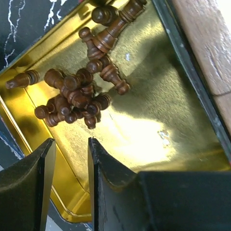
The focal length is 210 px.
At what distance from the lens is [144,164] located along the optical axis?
21.5 cm

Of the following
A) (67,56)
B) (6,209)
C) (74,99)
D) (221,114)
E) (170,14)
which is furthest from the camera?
(67,56)

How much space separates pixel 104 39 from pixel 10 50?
12.9 centimetres

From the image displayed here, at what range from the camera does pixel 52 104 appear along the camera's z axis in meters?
0.214

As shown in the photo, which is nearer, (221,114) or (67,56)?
(221,114)

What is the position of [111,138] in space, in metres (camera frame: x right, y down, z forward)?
(-0.004, 0.024, 0.218)

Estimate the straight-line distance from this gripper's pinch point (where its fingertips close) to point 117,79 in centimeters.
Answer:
7.1

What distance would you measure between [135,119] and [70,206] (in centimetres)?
12.1

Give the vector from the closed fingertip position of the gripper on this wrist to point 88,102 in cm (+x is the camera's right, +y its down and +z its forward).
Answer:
(0.8, -3.1, 4.0)

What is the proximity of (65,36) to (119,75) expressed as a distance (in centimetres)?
6.4

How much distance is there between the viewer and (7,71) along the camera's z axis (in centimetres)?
18.8

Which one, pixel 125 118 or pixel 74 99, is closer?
pixel 74 99

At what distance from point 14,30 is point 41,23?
0.038 meters

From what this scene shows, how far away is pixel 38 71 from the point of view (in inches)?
8.61

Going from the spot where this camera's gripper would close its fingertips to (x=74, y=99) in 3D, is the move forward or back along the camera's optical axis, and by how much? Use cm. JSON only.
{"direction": "forward", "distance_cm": 3.4}

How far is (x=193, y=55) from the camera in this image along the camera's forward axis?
0.149 m

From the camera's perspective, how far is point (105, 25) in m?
0.170

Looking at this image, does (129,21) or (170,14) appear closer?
(170,14)

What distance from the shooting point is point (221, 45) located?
140 millimetres

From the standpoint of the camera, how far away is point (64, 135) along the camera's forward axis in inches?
9.40

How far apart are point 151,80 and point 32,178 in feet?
0.435

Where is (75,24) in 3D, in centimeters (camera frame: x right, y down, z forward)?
(-3.5, -7.9, 18.0)

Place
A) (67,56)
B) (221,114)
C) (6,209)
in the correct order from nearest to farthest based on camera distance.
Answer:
(6,209)
(221,114)
(67,56)

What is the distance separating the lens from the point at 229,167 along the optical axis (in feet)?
0.603

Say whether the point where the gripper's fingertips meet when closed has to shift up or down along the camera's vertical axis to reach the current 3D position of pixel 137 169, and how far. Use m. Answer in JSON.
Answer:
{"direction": "down", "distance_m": 0.037}

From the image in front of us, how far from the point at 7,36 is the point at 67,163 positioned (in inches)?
6.49

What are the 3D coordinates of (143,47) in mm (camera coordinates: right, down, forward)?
(22, -55, 176)
